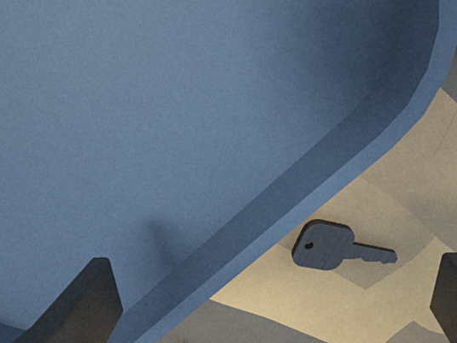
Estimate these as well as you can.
To get the tool pointing straight at pixel (x=80, y=216), which way do I go and by how much? Report lengths in inches.
left 2.7, then up 0.4

How far do you have to raise or lower the gripper, in its own frame, to point straight at pixel (x=370, y=188)? Report lengths in inches.
up 0.4

What forward distance along the gripper's axis separates the fingertips from the key at (x=334, y=246)? Report lengths in inches. Leave out the unit.
1.6

Is the gripper's aim off the key at (x=334, y=246) by no more than 0.5 inches?
no

How much lateral travel brings the tool tip in line with pixel (x=234, y=233)? Report lengths in inches.
left 0.6

What lateral offset do the fingertips have to make up to be aligned with pixel (x=370, y=188)? Report lengths in inches.
right 1.6

How much distance separates the camera from pixel (x=370, y=188)? Report lengths in inches. Leave out the unit.
5.3

